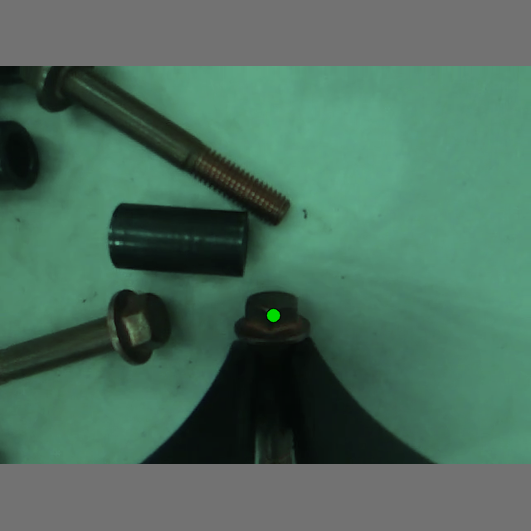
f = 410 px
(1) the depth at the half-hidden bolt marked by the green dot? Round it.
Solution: Approximately 10 centimetres.
